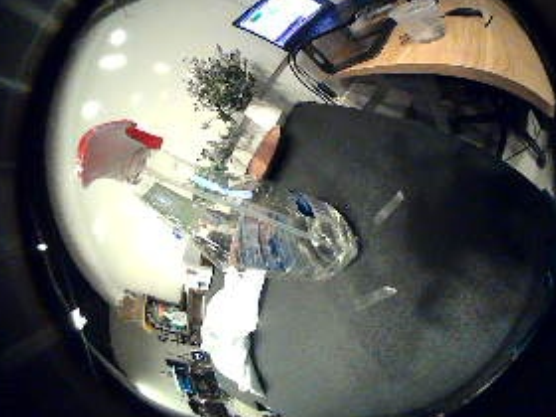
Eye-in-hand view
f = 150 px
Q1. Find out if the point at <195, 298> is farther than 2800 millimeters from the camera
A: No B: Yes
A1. A

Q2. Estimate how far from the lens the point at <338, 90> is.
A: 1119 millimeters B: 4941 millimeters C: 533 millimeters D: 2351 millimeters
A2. C

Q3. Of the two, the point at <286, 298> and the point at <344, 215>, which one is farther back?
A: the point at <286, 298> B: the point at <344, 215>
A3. A

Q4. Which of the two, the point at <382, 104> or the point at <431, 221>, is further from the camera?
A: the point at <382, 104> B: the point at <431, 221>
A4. A

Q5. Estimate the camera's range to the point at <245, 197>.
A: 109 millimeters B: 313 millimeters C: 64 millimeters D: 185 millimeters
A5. A

